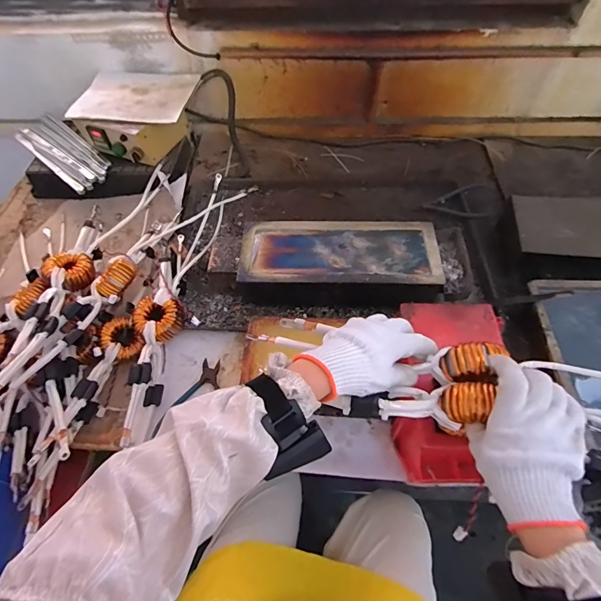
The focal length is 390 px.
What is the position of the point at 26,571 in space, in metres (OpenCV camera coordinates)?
(-0.162, 0.160, 0.228)

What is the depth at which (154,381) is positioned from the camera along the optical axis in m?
0.614

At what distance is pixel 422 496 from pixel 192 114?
1298 mm

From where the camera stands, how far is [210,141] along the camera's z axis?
1037mm

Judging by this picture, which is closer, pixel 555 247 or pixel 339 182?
pixel 555 247

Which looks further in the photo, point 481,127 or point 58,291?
point 481,127

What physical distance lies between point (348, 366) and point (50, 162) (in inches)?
35.45

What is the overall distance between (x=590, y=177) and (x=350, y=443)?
2.917 feet

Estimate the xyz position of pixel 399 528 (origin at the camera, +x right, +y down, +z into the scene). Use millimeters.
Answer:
(139, 321, 544)

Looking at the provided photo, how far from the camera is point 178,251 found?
0.754m

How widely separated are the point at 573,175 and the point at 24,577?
119.2 cm

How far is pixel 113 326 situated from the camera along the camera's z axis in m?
0.661

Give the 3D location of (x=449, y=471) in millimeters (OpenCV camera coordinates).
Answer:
(182, 208, 471)

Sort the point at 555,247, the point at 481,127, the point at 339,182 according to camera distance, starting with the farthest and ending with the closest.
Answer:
1. the point at 481,127
2. the point at 339,182
3. the point at 555,247

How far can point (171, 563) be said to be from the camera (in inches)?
11.39

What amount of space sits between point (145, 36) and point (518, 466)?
1.077 meters

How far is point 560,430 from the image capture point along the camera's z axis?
13.76 inches

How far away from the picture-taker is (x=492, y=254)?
78.7 cm

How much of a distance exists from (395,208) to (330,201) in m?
0.144

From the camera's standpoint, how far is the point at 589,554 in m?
0.291

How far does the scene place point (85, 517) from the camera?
0.258 metres

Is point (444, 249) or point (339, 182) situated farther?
point (339, 182)

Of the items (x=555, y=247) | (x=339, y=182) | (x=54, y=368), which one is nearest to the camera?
(x=54, y=368)
